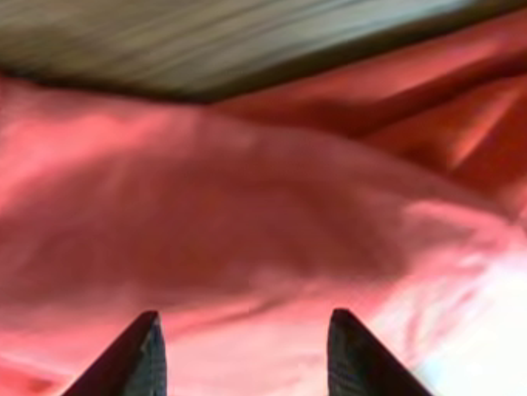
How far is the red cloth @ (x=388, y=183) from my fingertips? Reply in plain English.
Measured at the fingertips, my distance to the red cloth @ (x=388, y=183) is 7.8cm.
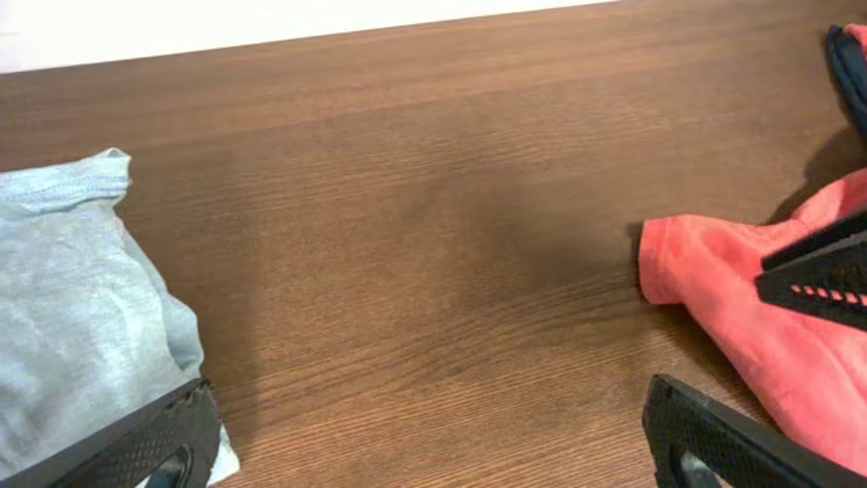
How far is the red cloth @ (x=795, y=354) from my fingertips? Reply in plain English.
Measured at the fingertips, my distance to the red cloth @ (x=795, y=354) is 30.5cm.
